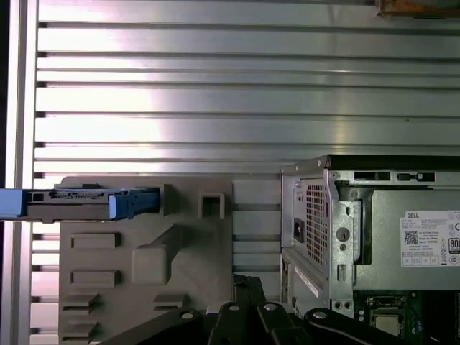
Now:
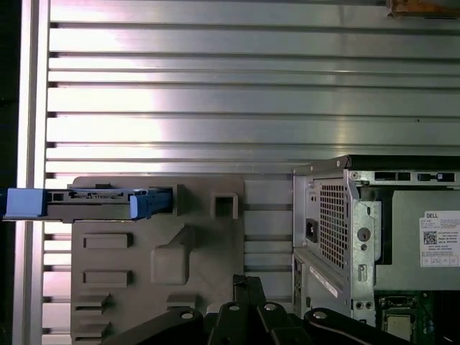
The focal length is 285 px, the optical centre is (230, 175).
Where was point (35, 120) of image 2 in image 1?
[23, 120]
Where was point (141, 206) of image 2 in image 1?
[120, 206]
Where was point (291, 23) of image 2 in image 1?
[280, 23]
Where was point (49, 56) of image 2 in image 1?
[37, 56]
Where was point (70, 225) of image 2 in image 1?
[58, 225]
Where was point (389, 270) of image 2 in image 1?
[370, 270]
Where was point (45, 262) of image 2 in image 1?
[33, 262]
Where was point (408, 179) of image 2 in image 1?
[388, 179]
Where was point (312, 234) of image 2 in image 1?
[299, 234]
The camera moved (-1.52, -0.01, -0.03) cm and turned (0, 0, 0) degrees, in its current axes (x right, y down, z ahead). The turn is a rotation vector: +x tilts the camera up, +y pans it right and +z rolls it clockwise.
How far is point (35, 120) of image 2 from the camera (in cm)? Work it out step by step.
Same point in image 1: (23, 120)
Lens distortion: small
Corrected for the turn = (23, 120) rotated by (0, 0, 0) degrees = (23, 120)
Shift in x = 23 - 35 = -12 px
Pixels from centre = 23 - 230 = -207 px
Depth = (focal length × move right - pixels from centre × move ahead) / shift = (285 × (-1.52) - (-207) × (-0.03)) / (-12) = (-433.2 - 6.21) / (-12) = -439.41 / (-12) = 36.6 cm
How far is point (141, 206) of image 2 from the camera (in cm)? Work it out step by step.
Same point in image 1: (120, 206)
Lens distortion: small
Corrected for the turn = (120, 206) rotated by (0, 0, 0) degrees = (120, 206)
Shift in x = 120 - 141 = -21 px
Pixels from centre = 120 - 230 = -110 px
Depth = (focal length × move right - pixels from centre × move ahead) / shift = (285 × (-1.52) - (-110) × (-0.03)) / (-21) = (-433.2 - 3.3) / (-21) = -436.5 / (-21) = 20.8 cm
